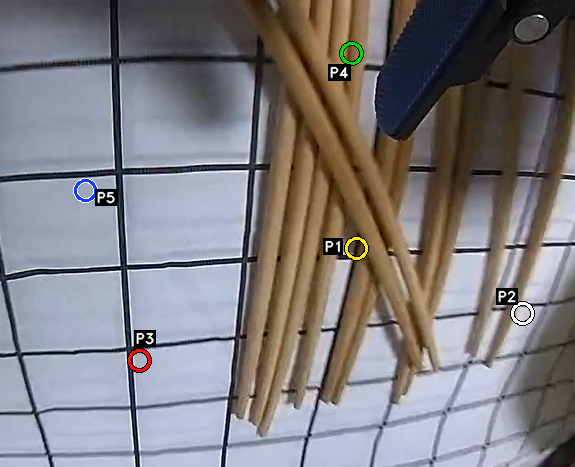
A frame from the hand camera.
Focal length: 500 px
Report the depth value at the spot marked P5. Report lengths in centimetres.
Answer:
16.4 cm.
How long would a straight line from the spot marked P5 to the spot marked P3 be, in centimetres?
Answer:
8.3 cm.
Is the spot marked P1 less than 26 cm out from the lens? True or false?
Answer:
True.
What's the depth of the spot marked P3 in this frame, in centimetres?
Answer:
20.6 cm.
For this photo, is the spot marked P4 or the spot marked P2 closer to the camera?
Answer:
The spot marked P4.
